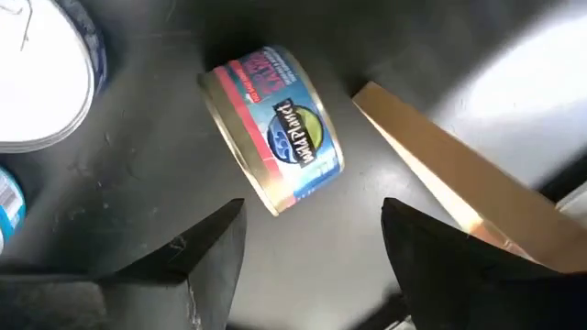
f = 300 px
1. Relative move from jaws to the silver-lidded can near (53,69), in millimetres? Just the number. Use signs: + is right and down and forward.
-114, -49, 38
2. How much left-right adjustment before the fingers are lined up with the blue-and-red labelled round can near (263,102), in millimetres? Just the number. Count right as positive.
-22
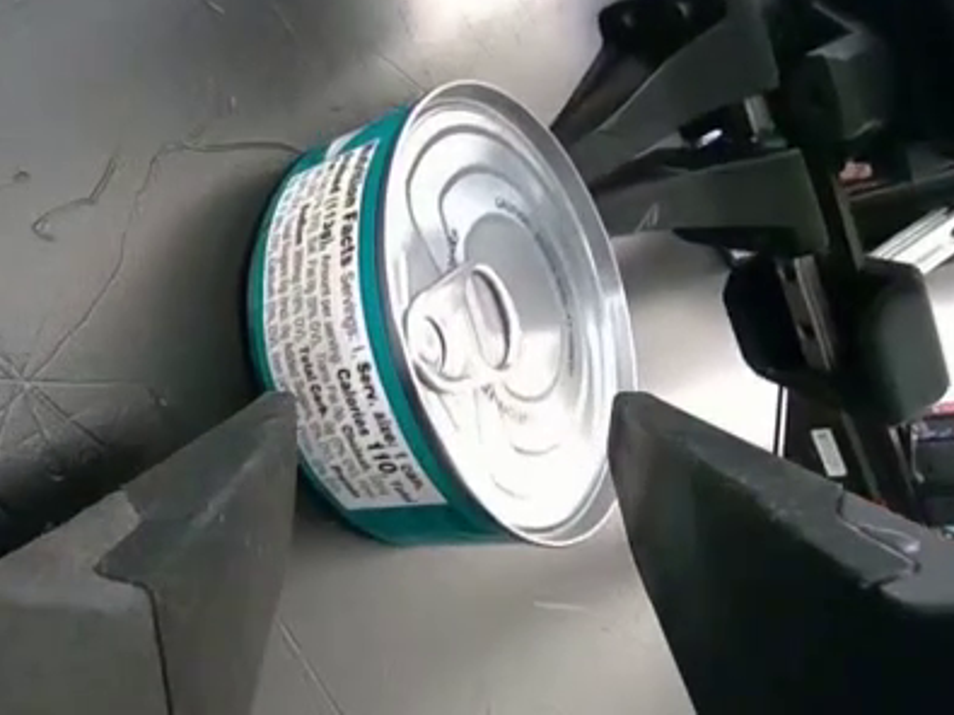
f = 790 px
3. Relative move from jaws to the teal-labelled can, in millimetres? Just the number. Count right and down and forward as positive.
-2, -7, 18
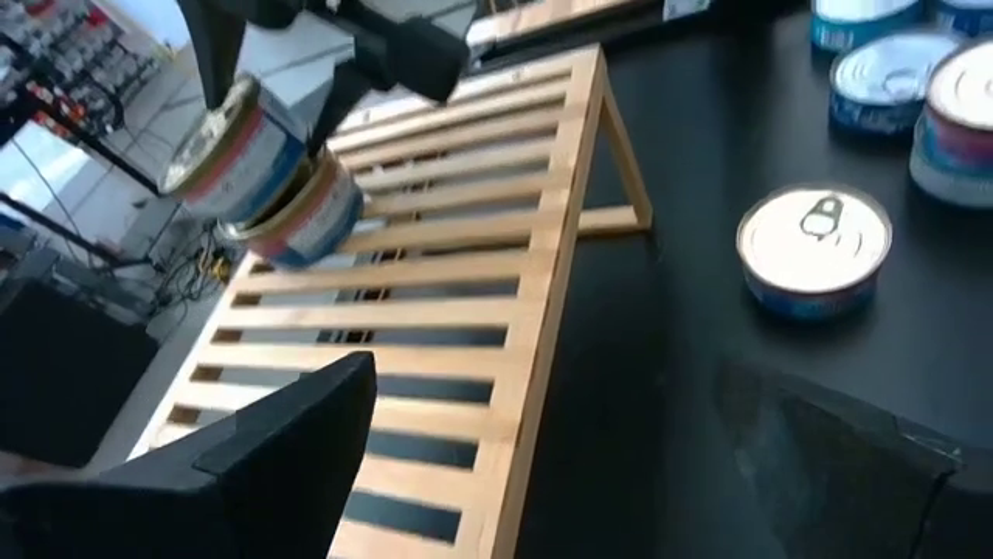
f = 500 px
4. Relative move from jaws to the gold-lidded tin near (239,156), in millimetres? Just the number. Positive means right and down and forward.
-150, -29, 176
